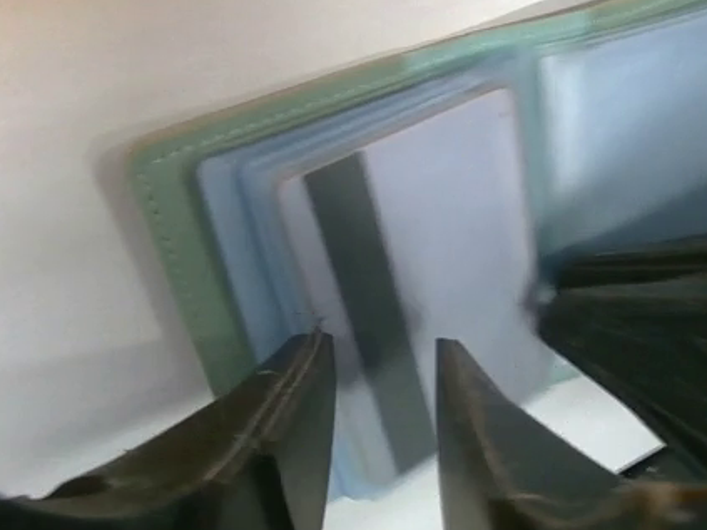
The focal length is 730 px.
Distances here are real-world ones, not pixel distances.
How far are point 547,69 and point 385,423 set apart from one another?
9.0 centimetres

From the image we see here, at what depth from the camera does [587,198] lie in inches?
6.86

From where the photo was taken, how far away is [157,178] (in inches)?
5.38

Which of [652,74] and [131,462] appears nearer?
[131,462]

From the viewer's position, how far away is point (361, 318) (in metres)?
0.159

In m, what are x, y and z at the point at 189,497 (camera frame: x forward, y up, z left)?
(0.068, -0.021, 0.015)

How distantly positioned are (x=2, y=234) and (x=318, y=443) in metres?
0.066

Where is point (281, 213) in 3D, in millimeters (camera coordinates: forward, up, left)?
(141, 10, 14)

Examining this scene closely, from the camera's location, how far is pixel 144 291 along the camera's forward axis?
14.6 centimetres

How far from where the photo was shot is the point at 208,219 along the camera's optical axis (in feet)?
0.463

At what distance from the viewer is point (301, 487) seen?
0.359 ft

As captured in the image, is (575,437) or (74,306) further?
(575,437)

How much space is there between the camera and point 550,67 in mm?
157

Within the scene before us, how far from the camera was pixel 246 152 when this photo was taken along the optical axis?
0.139m

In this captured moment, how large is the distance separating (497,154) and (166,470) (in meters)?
0.104

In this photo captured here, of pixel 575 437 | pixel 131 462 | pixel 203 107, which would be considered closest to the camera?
pixel 131 462

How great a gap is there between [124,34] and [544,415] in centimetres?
15.6

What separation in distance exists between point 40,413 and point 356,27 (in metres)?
0.098

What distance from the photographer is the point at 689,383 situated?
15.1 centimetres

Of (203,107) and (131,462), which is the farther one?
(203,107)

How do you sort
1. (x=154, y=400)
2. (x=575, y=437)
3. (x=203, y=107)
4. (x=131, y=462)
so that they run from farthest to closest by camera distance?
(x=575, y=437) > (x=154, y=400) > (x=203, y=107) > (x=131, y=462)

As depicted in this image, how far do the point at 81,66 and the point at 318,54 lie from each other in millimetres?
42

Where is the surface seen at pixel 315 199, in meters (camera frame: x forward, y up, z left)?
(0.143, 0.013, 0.007)
